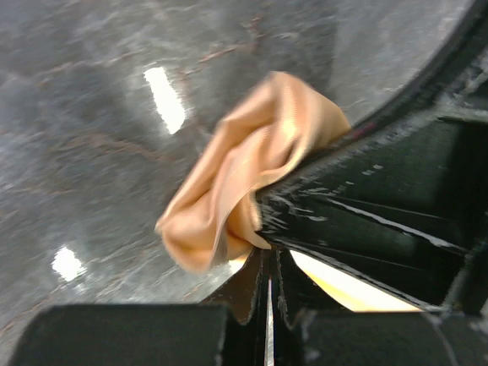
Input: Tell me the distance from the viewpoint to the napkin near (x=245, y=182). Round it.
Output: 12 cm
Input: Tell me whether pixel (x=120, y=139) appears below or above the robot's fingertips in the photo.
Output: above
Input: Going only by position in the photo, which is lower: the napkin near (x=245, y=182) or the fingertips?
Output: the fingertips
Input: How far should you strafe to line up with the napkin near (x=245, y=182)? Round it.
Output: 1 cm left
